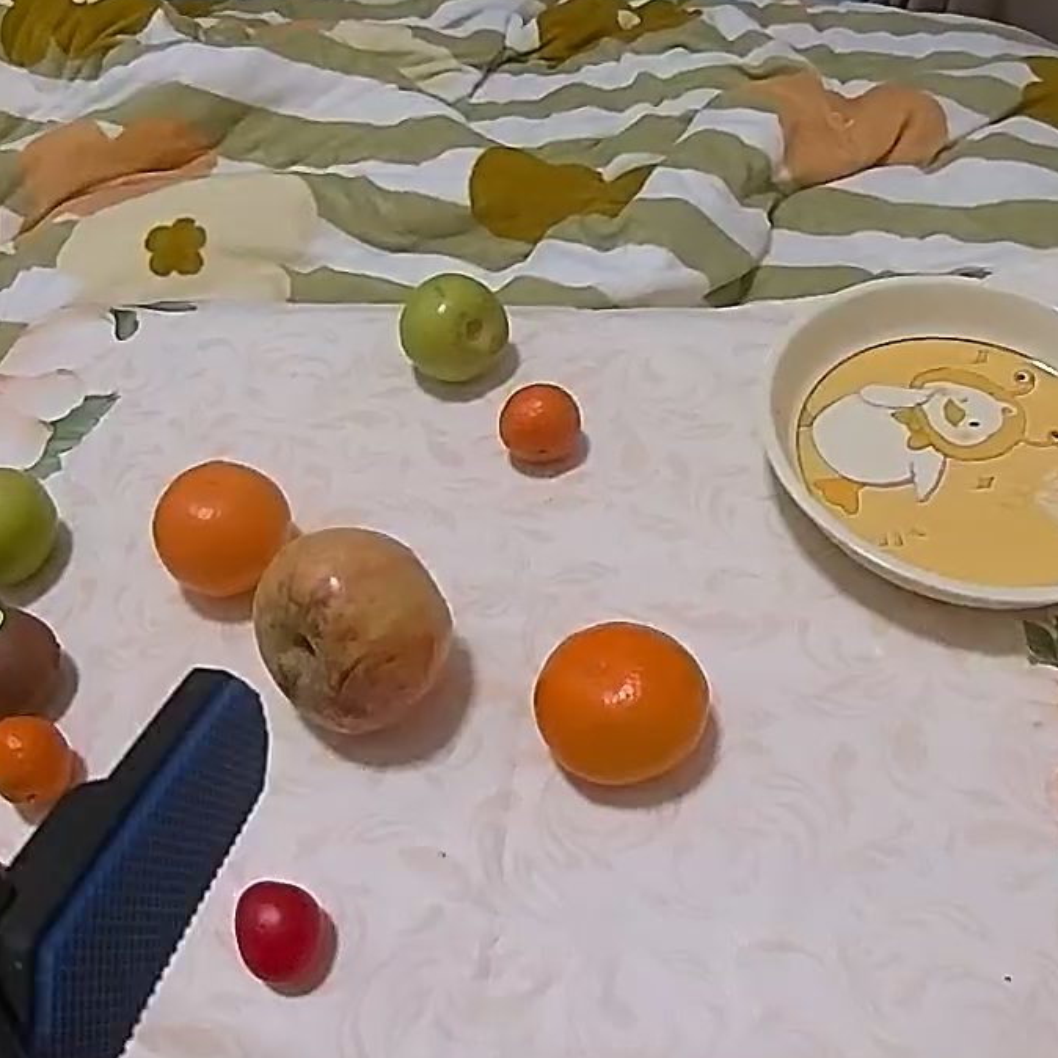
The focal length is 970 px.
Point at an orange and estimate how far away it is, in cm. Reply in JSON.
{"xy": [620, 704], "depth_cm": 30.4}
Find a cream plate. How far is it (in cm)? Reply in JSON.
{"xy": [981, 438], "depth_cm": 43.6}
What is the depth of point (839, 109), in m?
1.02
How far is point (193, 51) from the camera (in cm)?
96.2
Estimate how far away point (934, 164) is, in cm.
99.7
